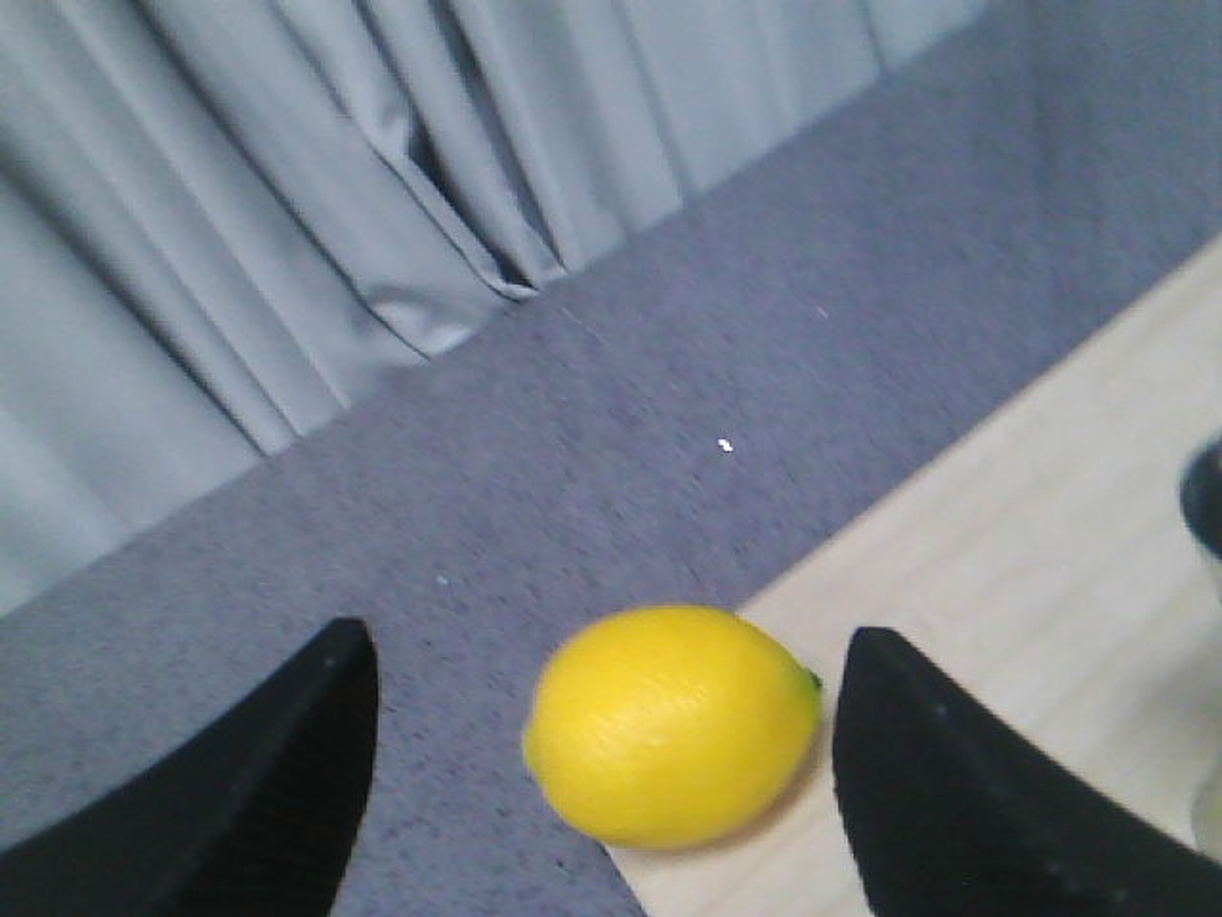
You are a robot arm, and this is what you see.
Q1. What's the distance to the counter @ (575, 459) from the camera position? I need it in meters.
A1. roughly 0.491m

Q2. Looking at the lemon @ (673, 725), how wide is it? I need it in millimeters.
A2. roughly 84mm

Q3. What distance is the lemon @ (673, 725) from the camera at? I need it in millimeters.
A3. roughly 257mm

